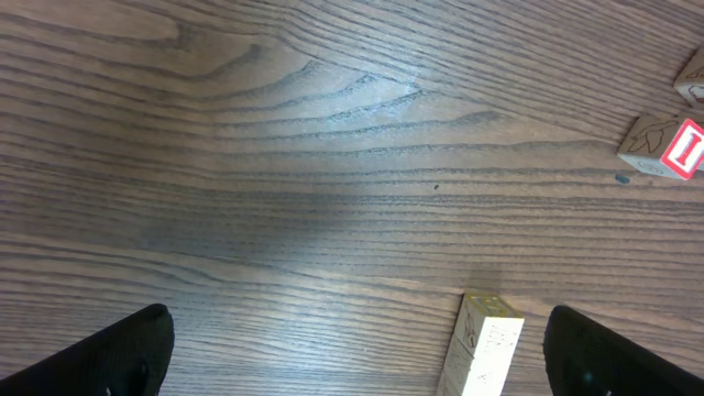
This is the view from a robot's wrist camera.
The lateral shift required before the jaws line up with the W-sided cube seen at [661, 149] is 19.2 centimetres to the right.
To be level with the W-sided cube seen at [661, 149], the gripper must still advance 14.1 centimetres.
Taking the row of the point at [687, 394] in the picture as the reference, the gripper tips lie above it.
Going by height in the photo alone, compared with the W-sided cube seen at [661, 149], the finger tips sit lower.
